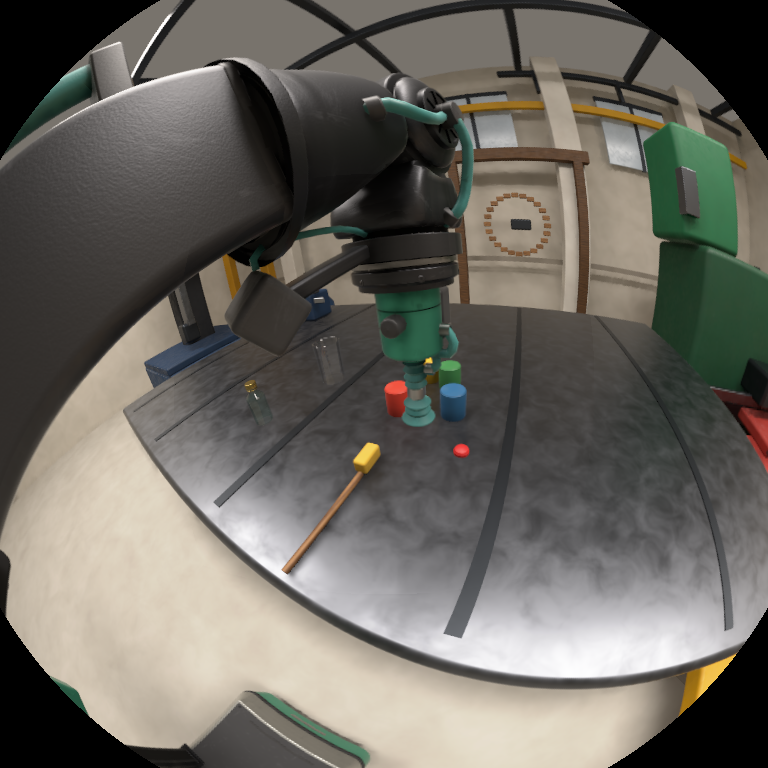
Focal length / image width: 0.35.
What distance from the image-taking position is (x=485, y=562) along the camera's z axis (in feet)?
0.969

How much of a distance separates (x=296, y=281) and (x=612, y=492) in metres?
0.550

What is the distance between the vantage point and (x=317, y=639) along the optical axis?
0.712 m

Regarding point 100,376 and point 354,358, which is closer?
point 354,358

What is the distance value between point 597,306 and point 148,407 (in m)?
4.771

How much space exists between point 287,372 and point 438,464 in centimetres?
70.0

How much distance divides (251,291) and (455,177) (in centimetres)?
366.1

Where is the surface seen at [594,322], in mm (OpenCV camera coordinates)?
(1101, -322, 1073)

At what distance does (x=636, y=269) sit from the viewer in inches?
90.75

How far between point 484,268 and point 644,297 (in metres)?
2.562

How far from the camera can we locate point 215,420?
0.725 m

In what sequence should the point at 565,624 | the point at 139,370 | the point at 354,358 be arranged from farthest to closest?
the point at 139,370 → the point at 354,358 → the point at 565,624

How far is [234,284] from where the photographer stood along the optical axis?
409.2 cm

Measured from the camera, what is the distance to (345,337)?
123.4 cm

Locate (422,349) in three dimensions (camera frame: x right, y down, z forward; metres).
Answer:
(0.022, -0.020, 0.153)

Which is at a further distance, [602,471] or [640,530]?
[602,471]

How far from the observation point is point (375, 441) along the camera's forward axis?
0.569 meters

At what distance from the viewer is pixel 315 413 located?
690mm

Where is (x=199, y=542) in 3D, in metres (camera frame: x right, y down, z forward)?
(-1.089, 0.936, 1.122)

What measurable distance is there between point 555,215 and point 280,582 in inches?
167.31

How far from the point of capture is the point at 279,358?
1.120 metres

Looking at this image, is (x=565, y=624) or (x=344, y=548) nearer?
(x=565, y=624)

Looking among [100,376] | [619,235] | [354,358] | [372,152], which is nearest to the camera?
[372,152]
